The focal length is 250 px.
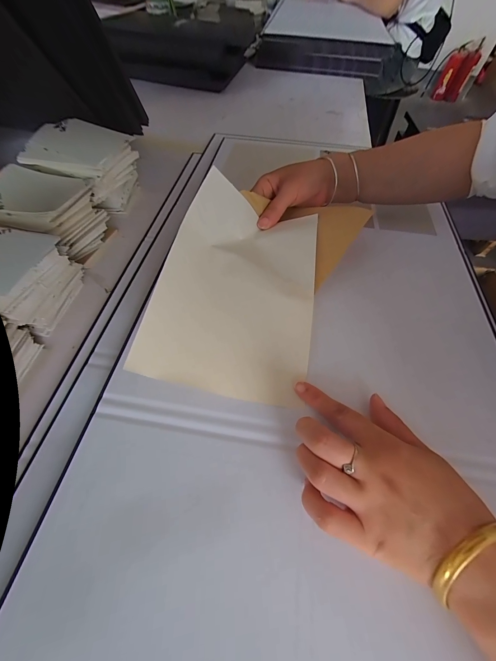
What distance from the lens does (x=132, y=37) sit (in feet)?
1.979

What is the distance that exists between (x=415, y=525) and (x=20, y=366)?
1.183ft

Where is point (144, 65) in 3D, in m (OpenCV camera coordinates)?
(-0.258, -0.659, 0.630)

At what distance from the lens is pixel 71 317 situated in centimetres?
30.0

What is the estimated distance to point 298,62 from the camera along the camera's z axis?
782 millimetres

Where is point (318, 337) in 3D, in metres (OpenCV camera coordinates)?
(0.073, 0.008, 0.263)

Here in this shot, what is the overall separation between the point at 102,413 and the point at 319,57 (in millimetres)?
1115

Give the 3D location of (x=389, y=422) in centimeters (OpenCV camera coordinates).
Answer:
(11.5, 7.5, 20.6)

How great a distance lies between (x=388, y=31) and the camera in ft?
3.167

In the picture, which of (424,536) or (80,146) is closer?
(424,536)

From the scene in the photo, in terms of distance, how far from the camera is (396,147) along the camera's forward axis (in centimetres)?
32.6

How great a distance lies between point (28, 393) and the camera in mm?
246

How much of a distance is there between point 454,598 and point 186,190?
52.9 cm

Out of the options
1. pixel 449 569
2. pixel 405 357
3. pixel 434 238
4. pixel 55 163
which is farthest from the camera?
pixel 434 238

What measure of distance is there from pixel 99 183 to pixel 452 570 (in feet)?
1.596

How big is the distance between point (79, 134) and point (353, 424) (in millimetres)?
500

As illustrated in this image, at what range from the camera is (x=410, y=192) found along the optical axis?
0.344 m

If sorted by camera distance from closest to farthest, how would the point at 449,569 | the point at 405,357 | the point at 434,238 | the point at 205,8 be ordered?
the point at 449,569
the point at 405,357
the point at 434,238
the point at 205,8

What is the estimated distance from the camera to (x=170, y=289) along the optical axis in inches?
9.44

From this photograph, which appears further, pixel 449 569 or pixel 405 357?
pixel 405 357

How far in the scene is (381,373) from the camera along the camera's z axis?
259 millimetres

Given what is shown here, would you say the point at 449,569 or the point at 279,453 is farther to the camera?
the point at 279,453

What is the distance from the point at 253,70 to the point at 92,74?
2.047 ft
